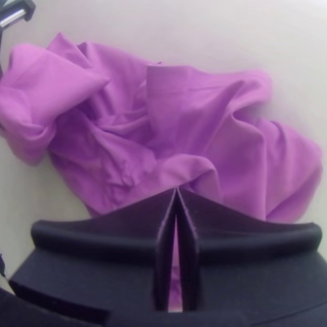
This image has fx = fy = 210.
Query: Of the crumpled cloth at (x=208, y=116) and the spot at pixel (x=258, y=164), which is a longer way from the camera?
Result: The crumpled cloth at (x=208, y=116).
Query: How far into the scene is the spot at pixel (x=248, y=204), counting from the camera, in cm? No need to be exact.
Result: About 13 centimeters.
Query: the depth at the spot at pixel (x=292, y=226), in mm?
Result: About 42 millimeters.
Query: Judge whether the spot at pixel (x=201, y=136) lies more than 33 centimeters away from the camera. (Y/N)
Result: N.
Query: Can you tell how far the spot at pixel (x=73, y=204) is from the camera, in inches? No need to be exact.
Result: About 9 inches.
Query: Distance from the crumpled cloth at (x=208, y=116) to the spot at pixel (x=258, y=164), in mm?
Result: About 55 millimeters.
